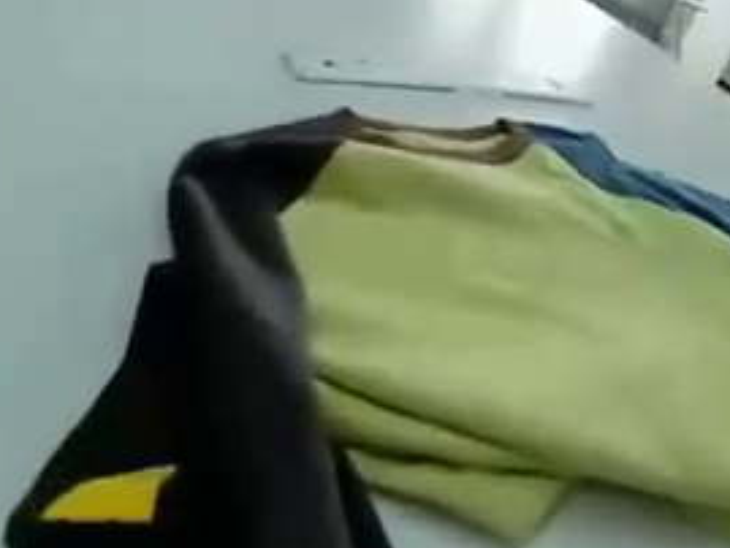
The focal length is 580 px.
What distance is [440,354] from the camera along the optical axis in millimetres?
212

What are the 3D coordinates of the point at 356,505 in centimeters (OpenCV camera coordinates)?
(-0.4, 6.8, 15.9)

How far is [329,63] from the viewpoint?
421 millimetres

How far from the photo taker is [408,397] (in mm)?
188

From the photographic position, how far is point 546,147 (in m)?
0.378

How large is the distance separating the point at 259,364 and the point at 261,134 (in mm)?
170

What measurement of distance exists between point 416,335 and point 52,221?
0.561ft

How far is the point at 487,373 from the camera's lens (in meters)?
0.207

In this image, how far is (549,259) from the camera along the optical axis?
0.914 feet

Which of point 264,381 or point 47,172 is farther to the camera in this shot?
point 47,172

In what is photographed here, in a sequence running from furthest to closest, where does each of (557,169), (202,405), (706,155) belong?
1. (706,155)
2. (557,169)
3. (202,405)

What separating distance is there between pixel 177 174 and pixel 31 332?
106mm

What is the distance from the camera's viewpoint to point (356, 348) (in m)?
0.205

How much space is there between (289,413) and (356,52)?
1.202 feet

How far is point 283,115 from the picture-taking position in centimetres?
34.7

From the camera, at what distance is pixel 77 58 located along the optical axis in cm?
35.6

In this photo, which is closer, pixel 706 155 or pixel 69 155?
pixel 69 155

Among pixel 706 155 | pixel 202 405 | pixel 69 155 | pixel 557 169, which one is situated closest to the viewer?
pixel 202 405

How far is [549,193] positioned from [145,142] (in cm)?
23.3

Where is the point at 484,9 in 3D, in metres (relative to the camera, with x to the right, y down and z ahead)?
(0.151, -0.356, 0.697)

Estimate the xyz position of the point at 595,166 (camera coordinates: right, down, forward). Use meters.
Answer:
(0.161, -0.076, 0.374)

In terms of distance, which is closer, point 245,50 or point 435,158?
point 435,158

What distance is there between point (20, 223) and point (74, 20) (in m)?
0.277
